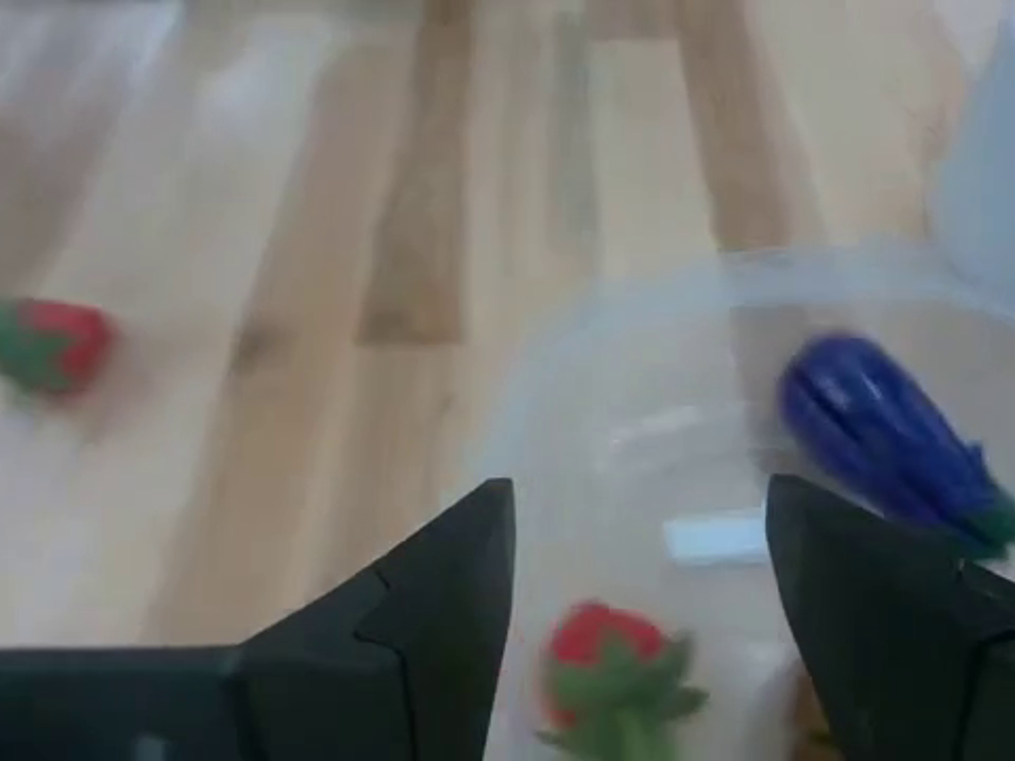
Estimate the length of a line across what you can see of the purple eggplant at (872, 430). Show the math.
Physical span ≈ 7.2 cm
Edges: (796, 354), (1000, 558)
Apparent span = √((1000 − 796)² + (558 − 354)²) = 288 px
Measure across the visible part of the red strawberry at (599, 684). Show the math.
Physical span ≈ 3.4 cm
Edges: (545, 663), (684, 718)
Apparent span = √((684 − 545)² + (718 − 663)²) = 149 px
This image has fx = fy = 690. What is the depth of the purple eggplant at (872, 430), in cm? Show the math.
Depth = focal length × physical span ÷ apparent span = 690 × 7.2 ÷ 288 = 17.2 cm
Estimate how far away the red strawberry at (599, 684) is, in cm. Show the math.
Depth = focal length × physical span ÷ apparent span = 690 × 3.4 ÷ 149 = 15.7 cm
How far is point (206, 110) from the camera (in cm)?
32.1
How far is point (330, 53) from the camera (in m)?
0.343
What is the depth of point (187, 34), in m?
0.360
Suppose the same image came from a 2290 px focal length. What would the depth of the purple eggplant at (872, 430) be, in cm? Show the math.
Depth = focal length × physical span ÷ apparent span = 2290 × 7.2 ÷ 288 = 57.2 cm
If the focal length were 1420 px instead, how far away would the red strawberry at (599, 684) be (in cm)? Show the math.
Depth = focal length × physical span ÷ apparent span = 1420 × 3.4 ÷ 149 = 32.4 cm
